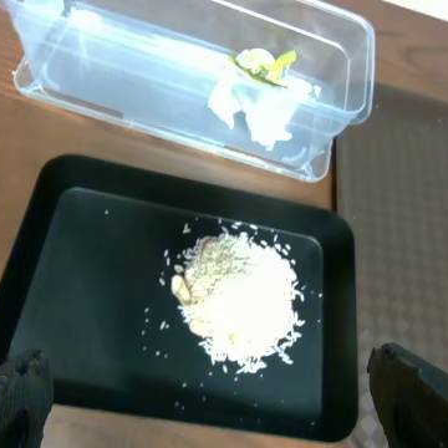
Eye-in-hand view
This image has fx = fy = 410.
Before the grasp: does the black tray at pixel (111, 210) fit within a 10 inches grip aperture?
Yes.
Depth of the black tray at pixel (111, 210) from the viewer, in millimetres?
360
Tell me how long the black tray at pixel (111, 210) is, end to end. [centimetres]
27.7
